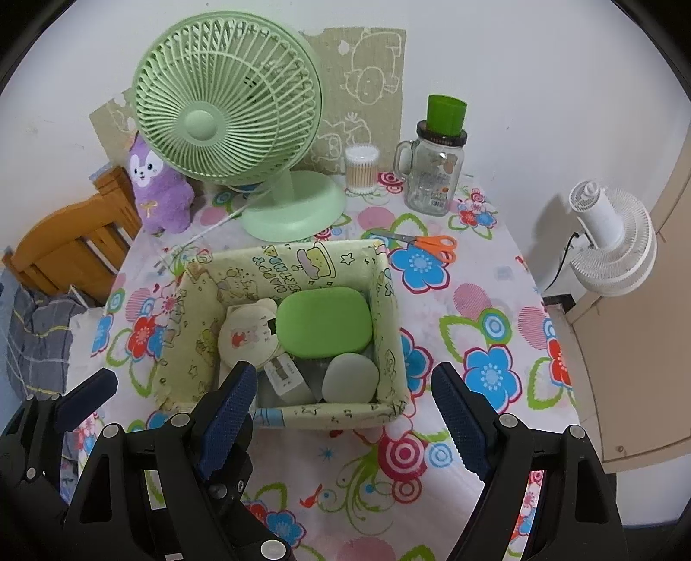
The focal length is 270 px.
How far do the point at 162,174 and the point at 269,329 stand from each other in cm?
33.4

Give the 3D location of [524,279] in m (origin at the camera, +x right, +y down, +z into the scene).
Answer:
(0.262, -0.023, 0.322)

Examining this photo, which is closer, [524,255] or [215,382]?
[215,382]

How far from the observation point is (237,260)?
0.244 meters

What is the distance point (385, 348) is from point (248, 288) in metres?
0.165

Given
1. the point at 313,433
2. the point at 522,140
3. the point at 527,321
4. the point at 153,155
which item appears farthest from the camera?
the point at 522,140

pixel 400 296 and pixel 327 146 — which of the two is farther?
pixel 327 146

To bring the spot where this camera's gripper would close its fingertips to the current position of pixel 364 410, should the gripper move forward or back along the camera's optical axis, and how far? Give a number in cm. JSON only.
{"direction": "forward", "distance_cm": 3.1}

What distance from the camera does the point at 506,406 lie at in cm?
23.4

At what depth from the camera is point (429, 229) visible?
0.378 meters

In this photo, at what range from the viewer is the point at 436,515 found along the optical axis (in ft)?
0.594

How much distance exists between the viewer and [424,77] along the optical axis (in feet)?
1.028

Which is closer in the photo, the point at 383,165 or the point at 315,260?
the point at 315,260

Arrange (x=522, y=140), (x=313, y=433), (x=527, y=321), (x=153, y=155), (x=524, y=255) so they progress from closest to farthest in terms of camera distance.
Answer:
(x=313, y=433)
(x=527, y=321)
(x=153, y=155)
(x=522, y=140)
(x=524, y=255)

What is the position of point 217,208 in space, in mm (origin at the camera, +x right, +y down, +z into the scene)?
(-236, -163, 439)

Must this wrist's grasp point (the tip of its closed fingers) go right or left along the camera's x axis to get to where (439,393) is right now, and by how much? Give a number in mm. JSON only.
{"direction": "right", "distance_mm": 42}

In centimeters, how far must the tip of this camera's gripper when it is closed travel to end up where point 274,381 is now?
11.3

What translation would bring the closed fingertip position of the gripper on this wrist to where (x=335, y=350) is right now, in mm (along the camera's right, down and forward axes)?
(-8, 13, 104)

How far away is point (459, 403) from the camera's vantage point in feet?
0.284

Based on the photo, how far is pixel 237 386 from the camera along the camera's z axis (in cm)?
9.5

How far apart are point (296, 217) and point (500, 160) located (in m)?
0.446

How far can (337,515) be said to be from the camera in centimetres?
18.9

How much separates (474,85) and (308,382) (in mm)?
524

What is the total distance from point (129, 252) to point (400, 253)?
0.509m

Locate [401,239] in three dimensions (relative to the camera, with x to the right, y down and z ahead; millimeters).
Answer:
(82, -79, 367)

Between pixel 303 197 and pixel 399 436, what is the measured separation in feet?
1.159

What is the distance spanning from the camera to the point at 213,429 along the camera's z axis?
0.071 metres
